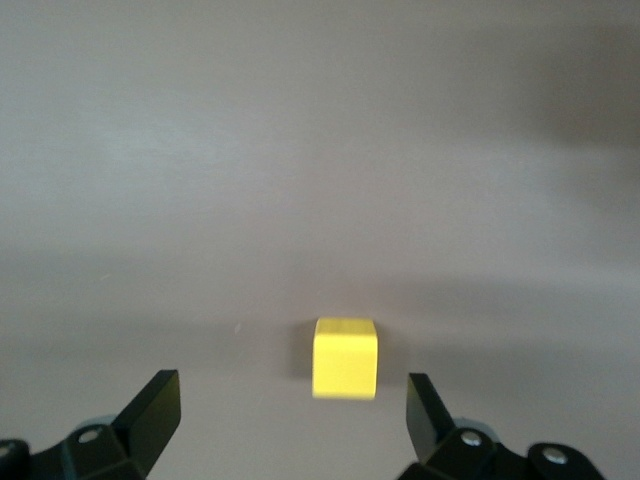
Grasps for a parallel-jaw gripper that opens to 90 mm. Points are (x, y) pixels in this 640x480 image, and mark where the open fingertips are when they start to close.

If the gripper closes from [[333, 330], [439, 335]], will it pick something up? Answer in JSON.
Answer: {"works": false, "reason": "finger_hits_object"}

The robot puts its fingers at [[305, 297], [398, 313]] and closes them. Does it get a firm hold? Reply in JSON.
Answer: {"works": false, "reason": "slips"}

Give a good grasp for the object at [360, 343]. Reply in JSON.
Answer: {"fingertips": [[303, 350], [386, 352]]}

